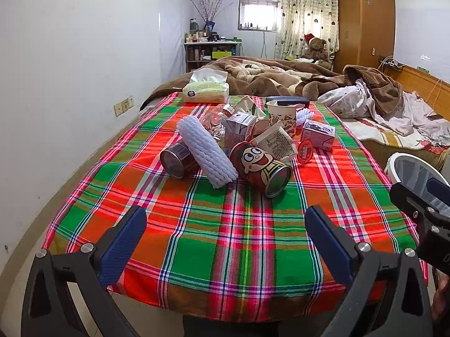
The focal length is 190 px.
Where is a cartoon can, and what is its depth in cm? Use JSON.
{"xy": [259, 167], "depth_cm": 24.6}
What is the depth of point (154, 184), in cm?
27.4
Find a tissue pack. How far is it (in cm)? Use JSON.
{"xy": [205, 88], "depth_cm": 56.7}
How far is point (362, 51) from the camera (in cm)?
154.3
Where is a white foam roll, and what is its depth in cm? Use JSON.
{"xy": [206, 151], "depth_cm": 26.3}
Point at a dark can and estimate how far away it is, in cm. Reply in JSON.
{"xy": [177, 158], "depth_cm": 26.5}
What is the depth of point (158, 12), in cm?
146.1
